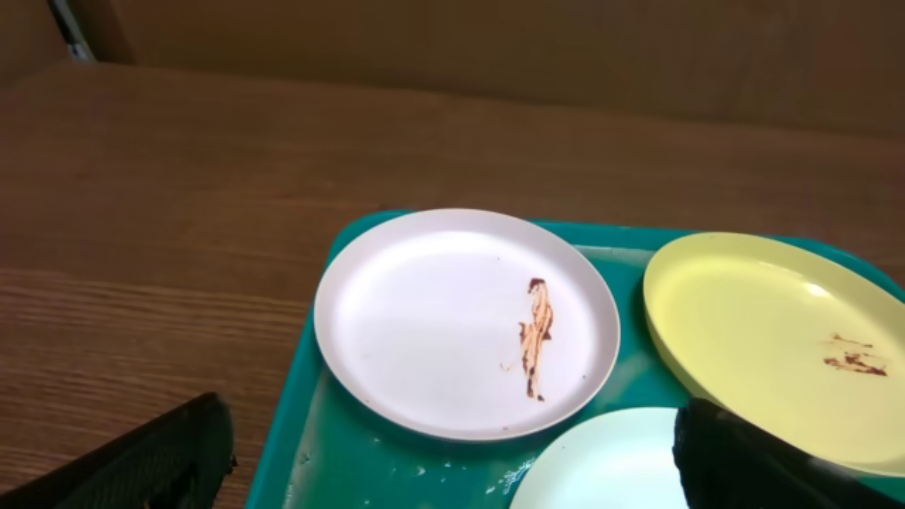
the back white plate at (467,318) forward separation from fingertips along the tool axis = 177mm
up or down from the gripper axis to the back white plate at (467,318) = Down
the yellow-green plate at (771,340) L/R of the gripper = Right
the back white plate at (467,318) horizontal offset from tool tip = Right by 9mm
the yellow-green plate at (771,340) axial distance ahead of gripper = 175mm
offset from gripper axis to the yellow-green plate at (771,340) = Right by 210mm / down by 110mm
